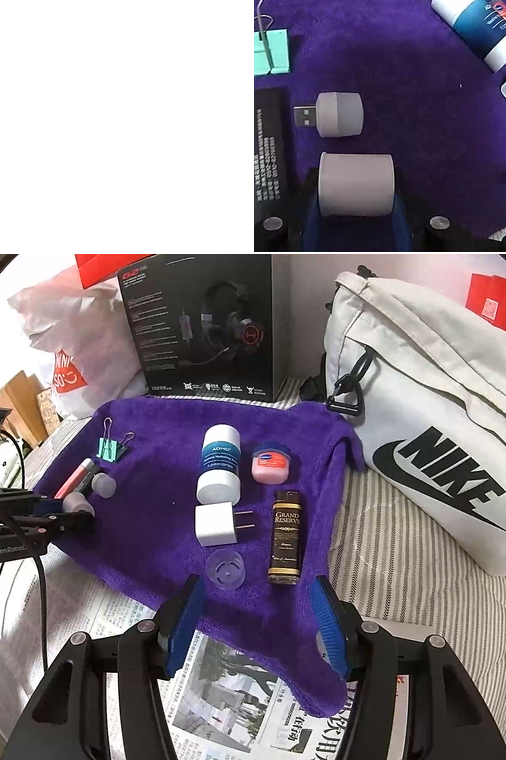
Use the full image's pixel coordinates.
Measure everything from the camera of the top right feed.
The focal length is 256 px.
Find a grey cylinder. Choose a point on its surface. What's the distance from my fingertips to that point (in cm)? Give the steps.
Where the fingertips would meet: at (354, 176), depth: about 13.1 cm
Grey cylinder: at (356, 185), depth: about 9.9 cm
Forward = object depth - fingertip depth = 9.9 - 13.1 = -3.2 cm
Right of the fingertips: about 0.1 cm
Down from the fingertips: about -0.4 cm
Total distance = sqrt(forward^2 + right^2 + down^2) = sqrt((-3.2)^2 + 0.1^2 + (-0.4)^2) = 3.2 cm
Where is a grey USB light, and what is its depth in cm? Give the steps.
Position in the image: (336, 114)
Edges: (294, 114), (363, 114)
Span in pixels = 363 - 294 = 69 px
Actual span: about 3.5 cm
Distance = focal length * actual span / span in pixels = 256 * 3.5 / 69 = 13.0 cm
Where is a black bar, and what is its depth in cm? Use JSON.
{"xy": [267, 154], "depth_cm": 12.0}
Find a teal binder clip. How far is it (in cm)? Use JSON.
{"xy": [255, 58], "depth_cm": 14.2}
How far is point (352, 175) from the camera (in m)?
0.101
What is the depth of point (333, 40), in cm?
16.7
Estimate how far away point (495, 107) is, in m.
0.164
